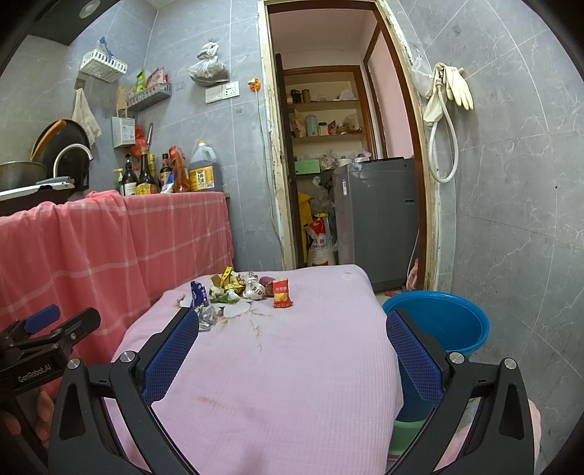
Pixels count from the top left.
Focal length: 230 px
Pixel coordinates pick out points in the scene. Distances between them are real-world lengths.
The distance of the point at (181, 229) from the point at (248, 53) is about 36.6 inches.
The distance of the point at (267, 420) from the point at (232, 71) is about 48.1 inches.
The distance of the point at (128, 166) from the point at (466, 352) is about 50.4 inches.
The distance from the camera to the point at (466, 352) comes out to 10.6 inches.
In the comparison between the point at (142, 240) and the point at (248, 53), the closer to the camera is the point at (142, 240).
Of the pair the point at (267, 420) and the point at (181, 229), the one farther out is the point at (181, 229).
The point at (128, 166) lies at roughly 30.7 inches from the camera.
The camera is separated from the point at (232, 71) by 32.5 inches.
